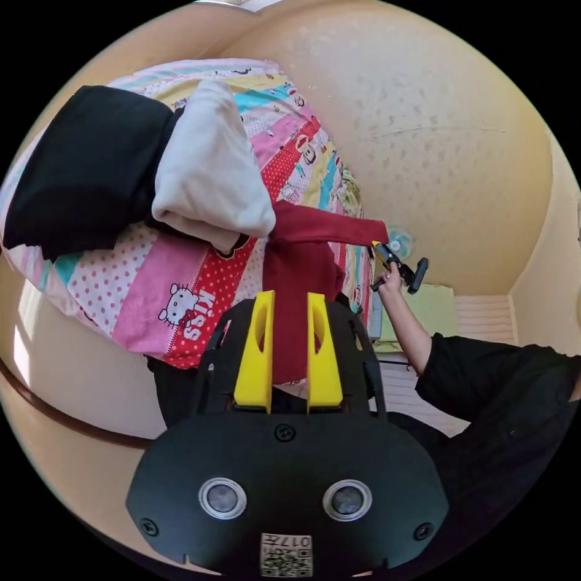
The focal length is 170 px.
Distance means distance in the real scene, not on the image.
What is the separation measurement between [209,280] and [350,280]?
3.040 ft

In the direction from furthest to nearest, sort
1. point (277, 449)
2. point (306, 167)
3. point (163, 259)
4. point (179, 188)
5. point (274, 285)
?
1. point (306, 167)
2. point (274, 285)
3. point (163, 259)
4. point (179, 188)
5. point (277, 449)

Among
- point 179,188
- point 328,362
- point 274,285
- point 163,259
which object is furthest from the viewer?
point 274,285

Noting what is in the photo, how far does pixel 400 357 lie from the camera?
204.8 cm

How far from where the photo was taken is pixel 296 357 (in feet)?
1.783

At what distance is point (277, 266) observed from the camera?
505 millimetres

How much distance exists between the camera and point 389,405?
1.804 metres

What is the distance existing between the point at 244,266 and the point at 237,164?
235mm

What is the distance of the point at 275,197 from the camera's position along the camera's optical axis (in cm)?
52.6

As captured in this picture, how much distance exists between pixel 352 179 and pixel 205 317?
1383mm

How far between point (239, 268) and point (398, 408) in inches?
102.86

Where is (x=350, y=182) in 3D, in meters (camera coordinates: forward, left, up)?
(1.118, -0.452, 0.820)

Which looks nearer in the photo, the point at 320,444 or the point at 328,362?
the point at 320,444

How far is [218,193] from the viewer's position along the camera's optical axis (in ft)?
0.700

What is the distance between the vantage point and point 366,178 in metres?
1.193

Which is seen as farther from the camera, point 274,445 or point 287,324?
point 287,324

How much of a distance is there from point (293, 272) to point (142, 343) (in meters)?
0.451

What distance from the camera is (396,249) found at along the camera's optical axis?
1.419 m

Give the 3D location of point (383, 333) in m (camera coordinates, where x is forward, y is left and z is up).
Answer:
(2.056, -1.234, -0.564)

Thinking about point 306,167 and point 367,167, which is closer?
point 306,167

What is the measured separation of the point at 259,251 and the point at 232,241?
0.489ft

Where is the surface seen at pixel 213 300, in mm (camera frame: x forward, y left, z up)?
(342, 161, -19)

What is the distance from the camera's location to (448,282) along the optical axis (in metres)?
1.837
